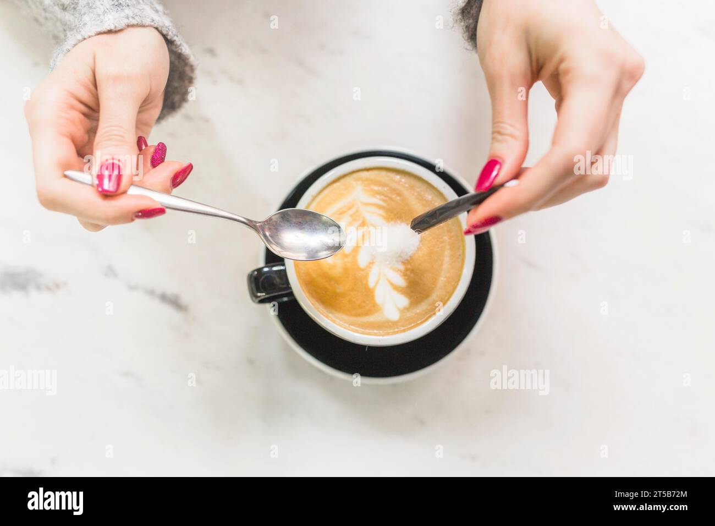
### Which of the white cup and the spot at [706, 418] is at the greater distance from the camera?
It's the spot at [706, 418].

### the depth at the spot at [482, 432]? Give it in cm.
I'd say 39.4 cm.

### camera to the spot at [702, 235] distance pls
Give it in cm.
Its depth is about 39.9 cm.

